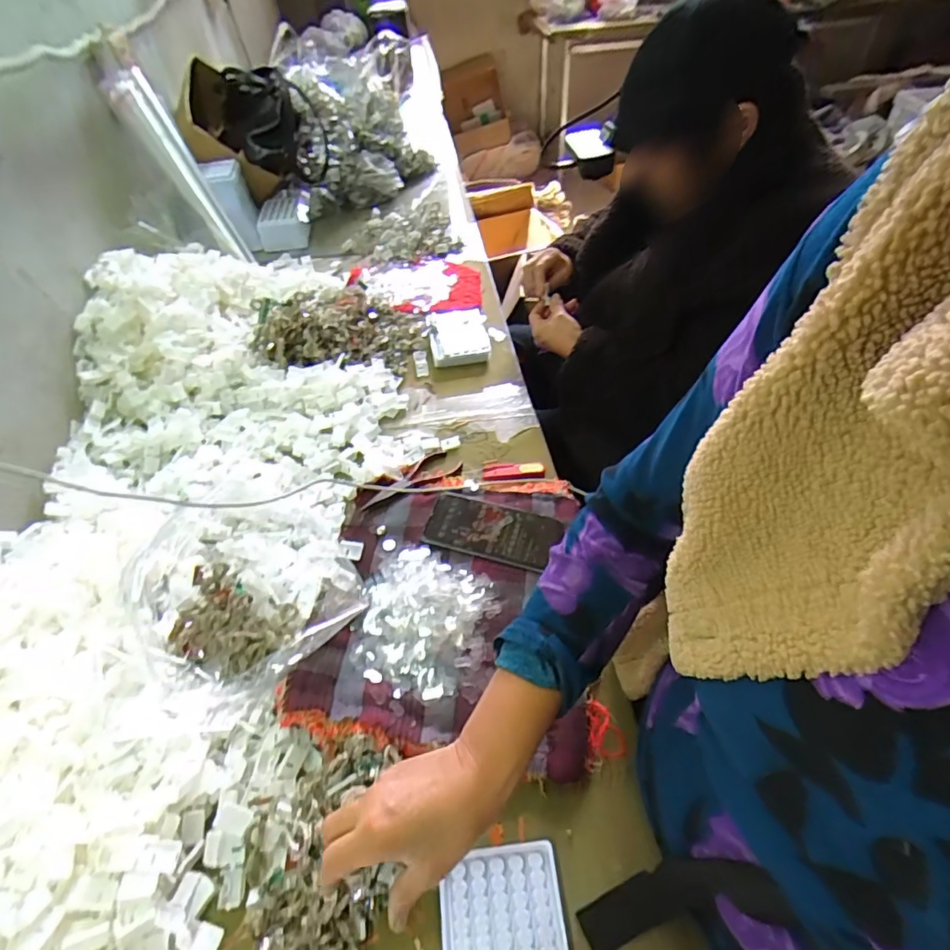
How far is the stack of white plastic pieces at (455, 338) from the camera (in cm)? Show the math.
Edge pixels: (429, 338), (489, 338)
Real size across the view ≈ 10.5 cm
Apparent size = 489 − 429 = 60 px
Focal length ≈ 530 px
Distance from the camera = focal length × real size ÷ apparent size = 530 × 10.5 ÷ 60 = 92.8 cm
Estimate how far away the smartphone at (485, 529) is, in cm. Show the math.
Edge pixels: (431, 515), (554, 545)
Real size across the view ≈ 15.2 cm
Apparent size = √((554 − 431)² + (545 − 515)²) = 127 px
Distance from the camera = focal length × real size ÷ apparent size = 530 × 15.2 ÷ 127 = 63.4 cm
